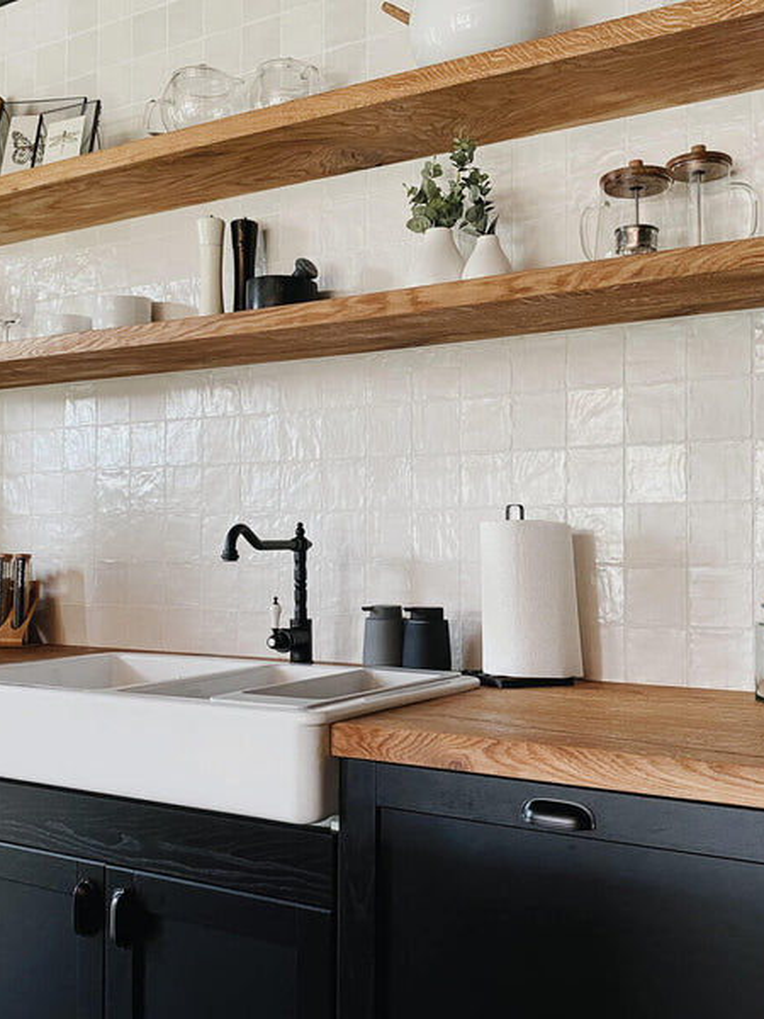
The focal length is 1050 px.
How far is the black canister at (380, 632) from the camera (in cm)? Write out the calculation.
Endpoints: (383, 604), (382, 667)
Physical span ~ 12.2 cm
Span in the image = sqrt((383 - 382)**2 + (667 - 604)**2) = 63 px
Depth = focal length * physical span / span in the image = 1050 * 12.2 / 63 = 203.3 cm
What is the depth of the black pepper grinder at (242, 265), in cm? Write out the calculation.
Endpoints: (243, 217), (246, 308)
Physical span ~ 20.4 cm
Span in the image = sqrt((246 - 243)**2 + (308 - 217)**2) = 91 px
Depth = focal length * physical span / span in the image = 1050 * 20.4 / 91 = 235.4 cm
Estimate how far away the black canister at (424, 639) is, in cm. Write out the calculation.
Endpoints: (426, 606), (426, 670)
Physical span ~ 12.1 cm
Span in the image = 670 - 606 = 64 px
Depth = focal length * physical span / span in the image = 1050 * 12.1 / 64 = 198.5 cm
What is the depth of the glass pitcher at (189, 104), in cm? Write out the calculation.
Endpoints: (146, 110), (243, 84)
Physical span ~ 22.1 cm
Span in the image = sqrt((243 - 146)**2 + (110 - 84)**2) = 100 px
Depth = focal length * physical span / span in the image = 1050 * 22.1 / 100 = 232.1 cm
